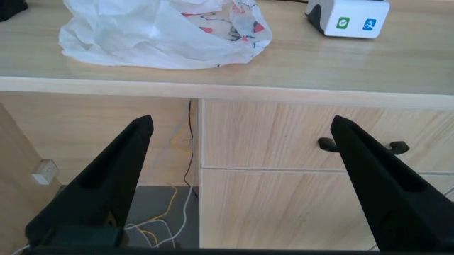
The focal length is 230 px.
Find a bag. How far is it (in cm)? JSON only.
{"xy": [163, 32], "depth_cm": 20.3}
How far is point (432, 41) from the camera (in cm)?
38.8
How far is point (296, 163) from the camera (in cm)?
34.3
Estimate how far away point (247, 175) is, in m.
0.364
